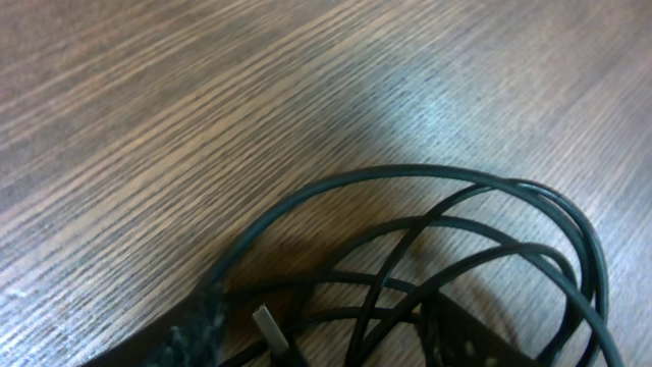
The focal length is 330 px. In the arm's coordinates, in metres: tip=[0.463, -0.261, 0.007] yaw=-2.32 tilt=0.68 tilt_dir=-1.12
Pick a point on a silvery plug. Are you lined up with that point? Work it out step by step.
Silvery plug: at (267, 326)
Where the gripper would land if it went straight down: (309, 292)
Gap right in the image ~ -0.015 m
Gap up in the image ~ -0.009 m
Image right, in the arm's axes = (cos(yaw), sin(yaw)) = (cos(-2.32), sin(-2.32)) = (-0.681, -0.732)
Image up, in the arm's axes = (-sin(yaw), cos(yaw)) = (0.732, -0.681)
Move = gap right * image right + gap up * image up = -0.015 * (-0.681, -0.732) + (-0.009) * (0.732, -0.681) = (0.004, 0.017) m
Goal = tip + move = (0.463, -0.261) + (0.004, 0.017) = (0.467, -0.244) m
Distance to move = sqrt(0.004**2 + 0.017**2) = 0.017 m
Lined up (within 0.02 m)? 0.017 < 0.02, so yes
